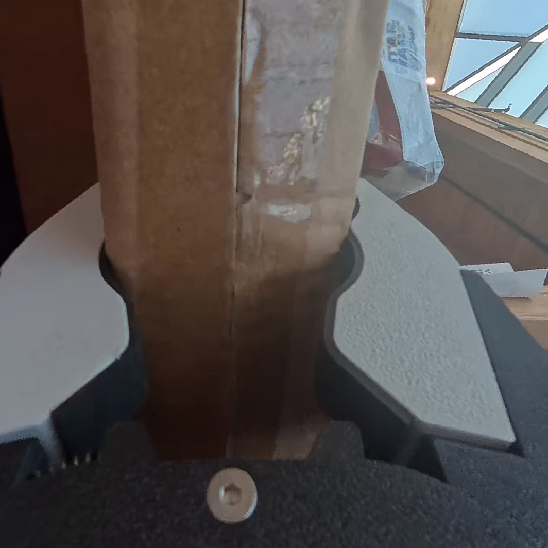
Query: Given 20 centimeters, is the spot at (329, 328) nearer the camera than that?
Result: Yes
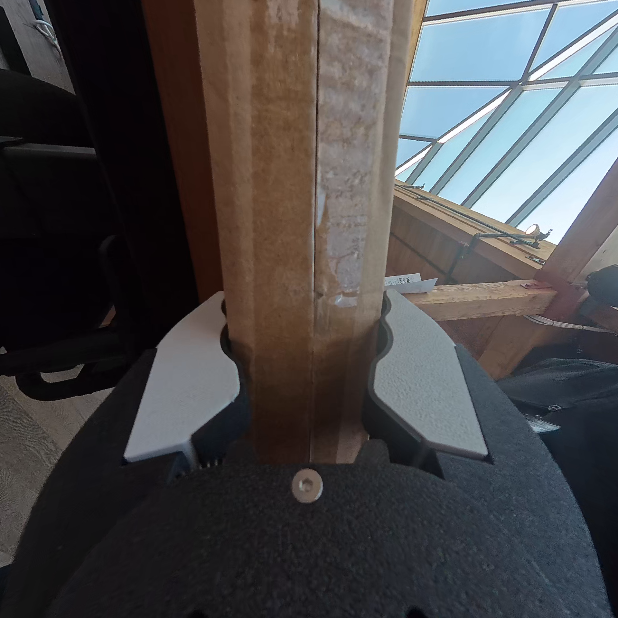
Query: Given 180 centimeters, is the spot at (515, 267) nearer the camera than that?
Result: No
